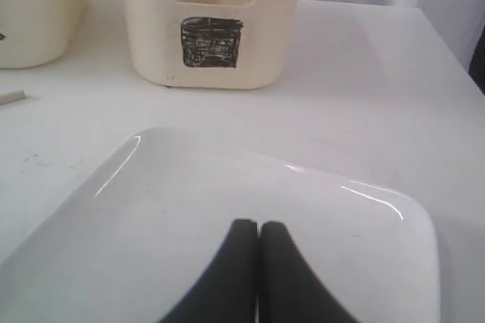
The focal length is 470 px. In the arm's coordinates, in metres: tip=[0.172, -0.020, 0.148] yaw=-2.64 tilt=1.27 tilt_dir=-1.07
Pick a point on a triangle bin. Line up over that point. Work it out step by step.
Triangle bin: pixel (9, 6)
Where the gripper would land: below the picture
Offset right in the picture ≈ -0.225 m
Offset up in the picture ≈ 0.346 m
Picture right, in the arm's axes = (cos(yaw), sin(yaw)) = (cos(-2.64), sin(-2.64)) = (-0.877, -0.481)
Picture up, in the arm's axes = (-sin(yaw), cos(yaw)) = (0.481, -0.877)
Move = offset right · picture right + offset up · picture up = -0.225 · (-0.877, -0.481) + 0.346 · (0.481, -0.877) = (0.364, -0.195) m
Target = tip + move = (0.172, -0.020) + (0.364, -0.195) = (0.536, -0.215) m
Distance to move = √(0.364² + (-0.195)²) = 0.413 m
Lined up before moving (within 0.02 m)? 0.413 ≥ 0.02, so no
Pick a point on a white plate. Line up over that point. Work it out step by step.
White plate: pixel (145, 233)
Where the gripper would land: below the picture
Offset right in the picture ≈ -0.070 m
Offset up in the picture ≈ 0.139 m
Picture right, in the arm's axes = (cos(yaw), sin(yaw)) = (cos(-2.64), sin(-2.64)) = (-0.877, -0.481)
Picture up, in the arm's axes = (-sin(yaw), cos(yaw)) = (0.481, -0.877)
Move = offset right · picture right + offset up · picture up = -0.070 · (-0.877, -0.481) + 0.139 · (0.481, -0.877) = (0.128, -0.088) m
Target = tip + move = (0.172, -0.020) + (0.128, -0.088) = (0.300, -0.108) m
Distance to move = √(0.128² + (-0.088)²) = 0.155 m
Lined up before moving (within 0.02 m)? 0.155 ≥ 0.02, so no
